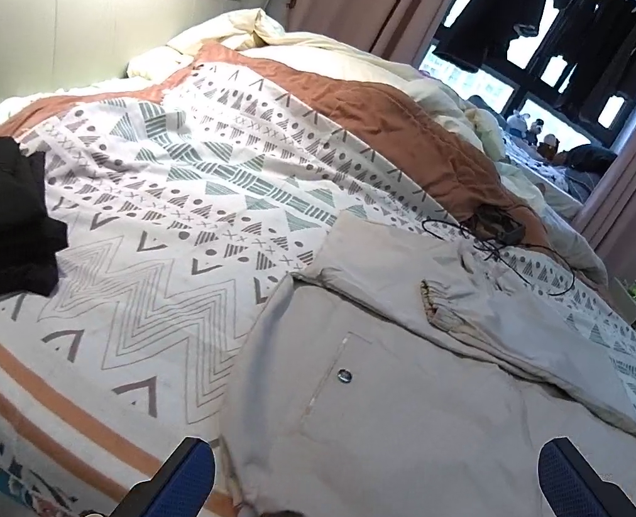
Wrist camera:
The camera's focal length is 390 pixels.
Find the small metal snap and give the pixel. (344,375)
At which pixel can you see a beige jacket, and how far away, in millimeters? (422,444), 311mm
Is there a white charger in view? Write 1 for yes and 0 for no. 0
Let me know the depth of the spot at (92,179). approximately 544mm
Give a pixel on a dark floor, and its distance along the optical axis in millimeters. not found
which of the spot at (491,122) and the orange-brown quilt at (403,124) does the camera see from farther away the spot at (491,122)
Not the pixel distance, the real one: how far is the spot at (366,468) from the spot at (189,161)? approximately 663mm
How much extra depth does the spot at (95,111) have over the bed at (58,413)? approximately 370mm
